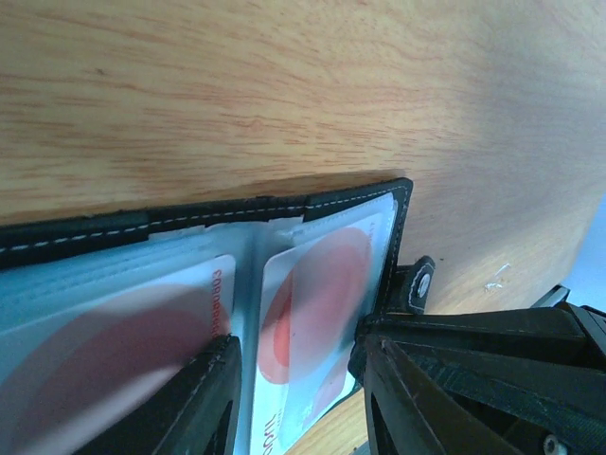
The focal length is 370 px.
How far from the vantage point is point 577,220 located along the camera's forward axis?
0.447 m

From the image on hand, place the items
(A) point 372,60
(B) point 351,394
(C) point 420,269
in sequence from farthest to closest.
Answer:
(B) point 351,394, (C) point 420,269, (A) point 372,60

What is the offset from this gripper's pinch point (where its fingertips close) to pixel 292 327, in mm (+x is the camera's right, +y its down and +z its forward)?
(-3, -4, 13)

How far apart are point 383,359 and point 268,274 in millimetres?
33

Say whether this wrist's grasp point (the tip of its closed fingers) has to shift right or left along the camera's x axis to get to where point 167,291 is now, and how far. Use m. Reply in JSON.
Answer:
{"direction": "left", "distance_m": 0.028}

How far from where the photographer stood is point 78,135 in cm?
6.5

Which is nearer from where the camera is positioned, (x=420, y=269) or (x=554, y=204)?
(x=420, y=269)

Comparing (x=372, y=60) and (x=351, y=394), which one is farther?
(x=351, y=394)

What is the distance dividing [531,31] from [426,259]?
12.5 centimetres

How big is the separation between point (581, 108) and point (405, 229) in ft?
0.767

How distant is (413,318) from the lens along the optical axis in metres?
0.141

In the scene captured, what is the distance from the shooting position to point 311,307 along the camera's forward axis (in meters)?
0.112

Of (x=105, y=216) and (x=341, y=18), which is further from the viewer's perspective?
(x=341, y=18)

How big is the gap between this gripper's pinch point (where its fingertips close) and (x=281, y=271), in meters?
0.022

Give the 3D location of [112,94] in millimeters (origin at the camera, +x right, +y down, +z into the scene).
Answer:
(-34, -24, 67)

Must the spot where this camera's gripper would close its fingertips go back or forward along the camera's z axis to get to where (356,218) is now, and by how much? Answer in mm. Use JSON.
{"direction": "forward", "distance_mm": 21}

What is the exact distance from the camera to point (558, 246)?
422 mm

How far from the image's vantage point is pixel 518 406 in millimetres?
107

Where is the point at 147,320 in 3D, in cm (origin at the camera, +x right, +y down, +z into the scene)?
(-3.1, 1.9, 7.5)

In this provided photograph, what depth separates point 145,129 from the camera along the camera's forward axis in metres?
0.073

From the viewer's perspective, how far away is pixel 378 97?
0.117 metres

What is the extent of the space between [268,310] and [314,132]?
0.050 metres

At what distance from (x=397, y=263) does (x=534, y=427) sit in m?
0.074

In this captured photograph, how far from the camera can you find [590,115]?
1.019ft

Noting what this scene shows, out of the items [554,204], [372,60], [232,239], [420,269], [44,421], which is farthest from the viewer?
[554,204]

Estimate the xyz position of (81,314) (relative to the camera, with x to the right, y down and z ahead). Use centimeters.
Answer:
(-3.8, 1.6, 6.5)

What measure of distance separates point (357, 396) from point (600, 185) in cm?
47.9
